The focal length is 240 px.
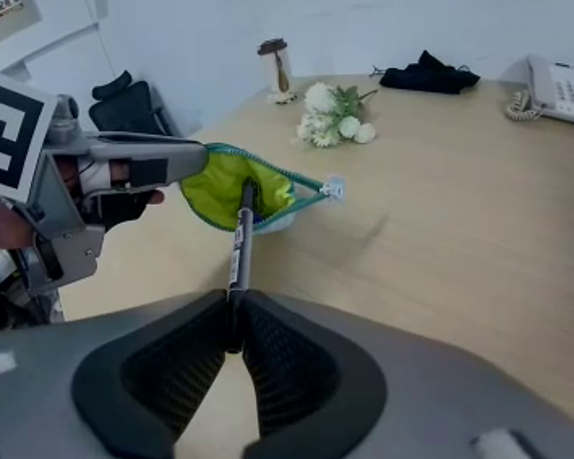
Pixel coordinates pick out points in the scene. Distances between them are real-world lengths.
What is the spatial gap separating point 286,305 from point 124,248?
1.348ft

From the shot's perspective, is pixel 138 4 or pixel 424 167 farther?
pixel 138 4

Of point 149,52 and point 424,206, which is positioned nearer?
point 424,206

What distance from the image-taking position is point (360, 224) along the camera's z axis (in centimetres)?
33.3

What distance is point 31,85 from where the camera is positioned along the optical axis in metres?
1.013

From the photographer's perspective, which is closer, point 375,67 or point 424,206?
point 424,206

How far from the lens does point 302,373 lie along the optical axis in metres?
0.077

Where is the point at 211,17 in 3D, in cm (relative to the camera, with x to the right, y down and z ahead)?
(-31.3, -96.0, 81.7)

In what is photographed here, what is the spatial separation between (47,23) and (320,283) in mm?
2424

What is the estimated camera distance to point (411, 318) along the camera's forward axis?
0.803 feet

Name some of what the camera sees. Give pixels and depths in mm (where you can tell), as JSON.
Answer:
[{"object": "pen", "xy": [239, 245]}, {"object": "open pouch", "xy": [234, 188], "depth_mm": 223}]

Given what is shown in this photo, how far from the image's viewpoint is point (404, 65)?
0.629m

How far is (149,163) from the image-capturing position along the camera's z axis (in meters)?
0.152

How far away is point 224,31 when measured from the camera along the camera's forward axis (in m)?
0.853

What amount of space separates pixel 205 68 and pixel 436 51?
1112 millimetres

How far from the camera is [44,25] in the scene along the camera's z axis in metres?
0.850

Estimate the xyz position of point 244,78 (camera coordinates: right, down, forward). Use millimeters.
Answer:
(-187, -714, 1011)

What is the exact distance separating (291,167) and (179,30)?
47.99 inches
